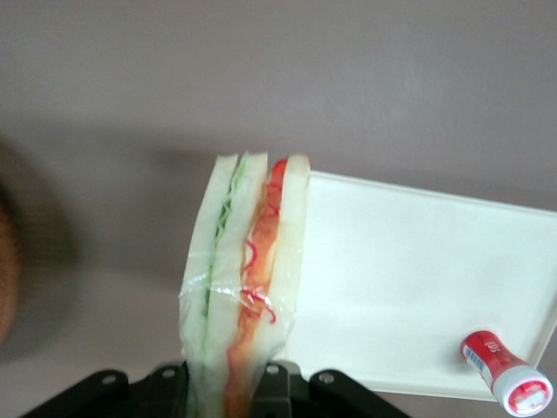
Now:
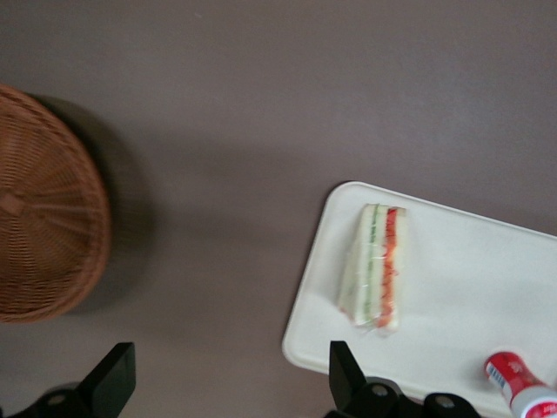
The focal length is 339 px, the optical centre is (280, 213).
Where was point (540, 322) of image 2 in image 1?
[509, 295]
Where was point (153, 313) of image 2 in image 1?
[92, 349]
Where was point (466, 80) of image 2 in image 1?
[415, 45]
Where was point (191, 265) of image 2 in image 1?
[129, 288]
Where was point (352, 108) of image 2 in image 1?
[292, 87]
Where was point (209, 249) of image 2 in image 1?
[148, 267]
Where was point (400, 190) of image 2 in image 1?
[357, 175]
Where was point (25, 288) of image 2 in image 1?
out of view
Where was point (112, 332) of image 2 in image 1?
[43, 380]
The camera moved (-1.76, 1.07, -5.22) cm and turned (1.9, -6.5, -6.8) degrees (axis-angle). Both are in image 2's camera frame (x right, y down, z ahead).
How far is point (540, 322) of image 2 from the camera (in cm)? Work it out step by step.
Same point in image 1: (509, 295)
Lens distortion: small
Corrected for the turn = (509, 295) rotated by (-1.9, 6.5, 6.8) degrees = (559, 347)
Parallax in y = 347 − 322 = 25 px
Pixels from centre = 347 − 213 = 134 px
Depth = (focal length × move down − pixels from centre × move ahead) / parallax = (339 × 1.07 − 134 × (-5.22)) / 25 = (362.73 − (-699.48)) / 25 = 1062.21 / 25 = 42.5 cm
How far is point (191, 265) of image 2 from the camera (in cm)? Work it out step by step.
Same point in image 1: (129, 288)
Lens distortion: small
Corrected for the turn = (129, 288) rotated by (-1.9, 6.5, 6.8) degrees = (164, 281)
Parallax in x = 164 − 191 = -27 px
Pixels from centre = 164 − 280 = -116 px
Depth = (focal length × move right − pixels from centre × move ahead) / parallax = (339 × (-1.76) − (-116) × (-5.22)) / (-27) = (-596.64 − 605.52) / (-27) = -1202.16 / (-27) = 44.5 cm
